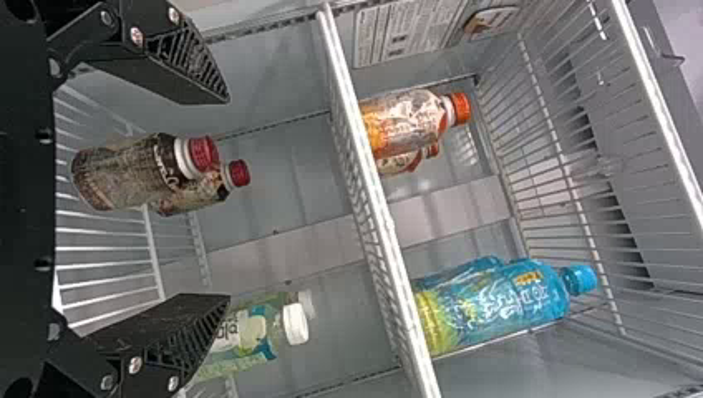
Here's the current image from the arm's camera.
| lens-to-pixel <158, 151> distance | 348 mm |
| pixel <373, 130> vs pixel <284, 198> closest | pixel <373, 130> |
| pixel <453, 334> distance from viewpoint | 350 mm |
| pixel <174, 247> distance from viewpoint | 611 mm |
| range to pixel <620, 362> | 429 mm |
